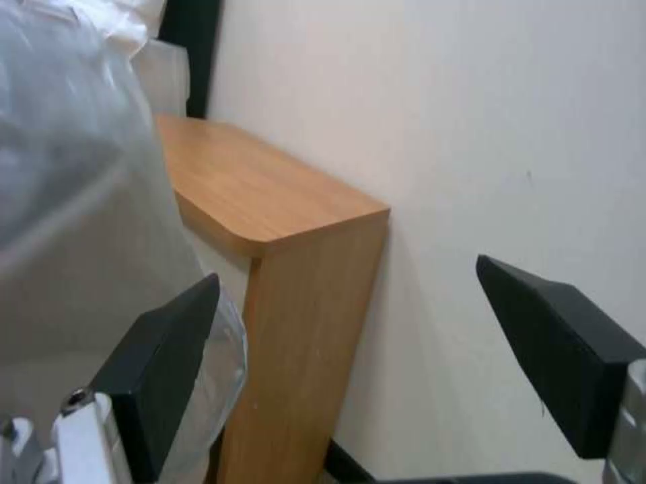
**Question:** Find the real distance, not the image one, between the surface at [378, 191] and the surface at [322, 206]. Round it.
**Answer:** Roughly 18cm.

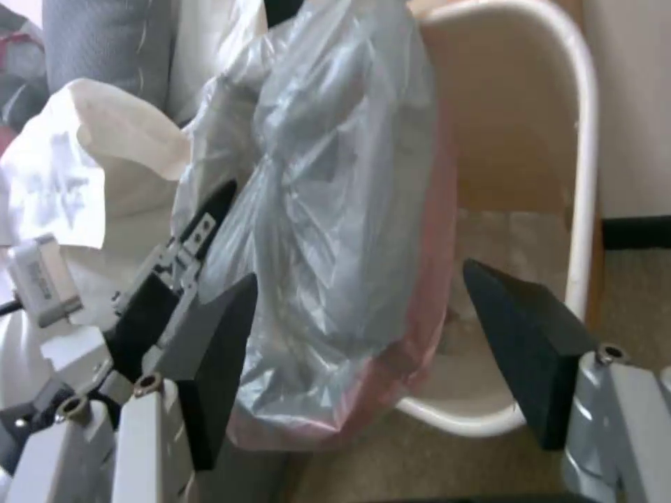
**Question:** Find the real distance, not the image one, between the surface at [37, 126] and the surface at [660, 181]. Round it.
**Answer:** Roughly 89cm.

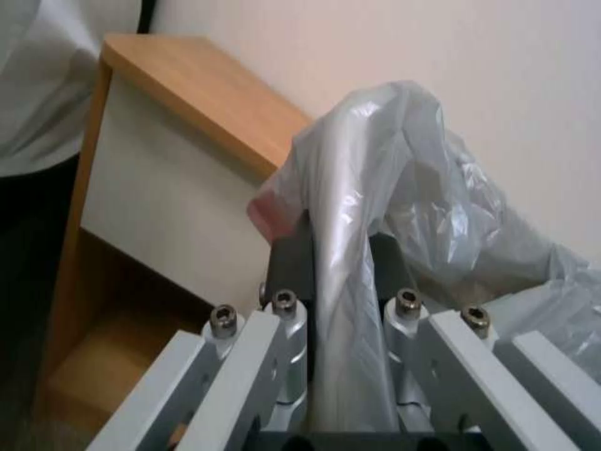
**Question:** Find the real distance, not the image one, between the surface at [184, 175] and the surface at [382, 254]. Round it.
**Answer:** Roughly 26cm.

